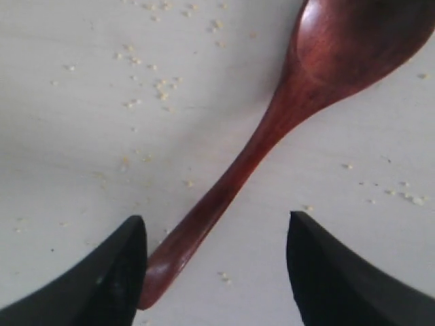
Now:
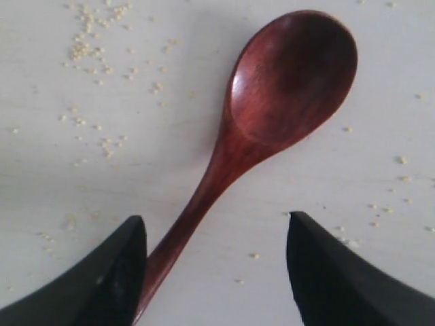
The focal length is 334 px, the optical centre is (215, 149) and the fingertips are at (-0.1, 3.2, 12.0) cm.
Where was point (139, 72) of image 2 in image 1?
[198, 8]
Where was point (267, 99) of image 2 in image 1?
[337, 39]
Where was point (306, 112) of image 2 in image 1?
[381, 54]
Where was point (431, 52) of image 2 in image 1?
out of view
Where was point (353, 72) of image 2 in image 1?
out of view
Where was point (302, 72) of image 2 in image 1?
[381, 8]
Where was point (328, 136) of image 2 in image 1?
[402, 83]
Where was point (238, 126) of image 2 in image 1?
[303, 68]
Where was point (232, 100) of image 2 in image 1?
[299, 38]
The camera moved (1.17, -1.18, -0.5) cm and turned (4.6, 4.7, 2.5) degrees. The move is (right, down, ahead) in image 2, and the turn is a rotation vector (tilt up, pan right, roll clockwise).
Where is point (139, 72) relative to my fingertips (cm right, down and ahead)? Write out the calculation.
In image 1: (198, 8)
Lens distortion: small
Without the rotation = (198, 8) rotated by (-4.6, -4.7, -2.5) degrees = (166, 39)
Disparity in y = 39 - 72 = -33 px
Pixels from centre = 39 - 149 = -110 px
Depth = (focal length * move down - pixels from centre * move ahead) / disparity = (334 * (-1.18) - (-110) * (-0.5)) / (-33) = (-394.12 - 55) / (-33) = -449.12 / (-33) = 13.6 cm
Right of the camera = (x - centre x) * depth / focal length = (139 - 215) * 13.6 / 334 = -3.1 cm
Down from the camera = (y - centre y) * depth / focal length = (72 - 149) * 13.6 / 334 = -3.1 cm
Offset = (right, down, depth) - fingertips = (-3.1, -3.1, 13.6) - (-0.1, 3.2, 12.0) = (-3.0, -6.3, 1.6) cm
Between the fingers? no
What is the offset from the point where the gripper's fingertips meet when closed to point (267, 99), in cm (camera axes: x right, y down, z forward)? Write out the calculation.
In image 1: (337, 39)
Lens distortion: small
Without the rotation = (337, 39) rotated by (-4.6, -4.7, -2.5) degrees = (300, 66)
Disparity in x = 300 - 267 = 33 px
Pixels from centre = 300 - 215 = 85 px
Depth = (focal length * move right - pixels from centre * move ahead) / disparity = (334 * 1.17 - 85 * (-0.5)) / 33 = (390.78 - (-42.5)) / 33 = 433.28 / 33 = 13.1 cm
Right of the camera = (x - centre x) * depth / focal length = (267 - 215) * 13.1 / 334 = 2.0 cm
Down from the camera = (y - centre y) * depth / focal length = (99 - 149) * 13.1 / 334 = -2.0 cm
Offset = (right, down, depth) - fingertips = (2.0, -2.0, 13.1) - (-0.1, 3.2, 12.0) = (2.1, -5.2, 1.1) cm
Between the fingers? no
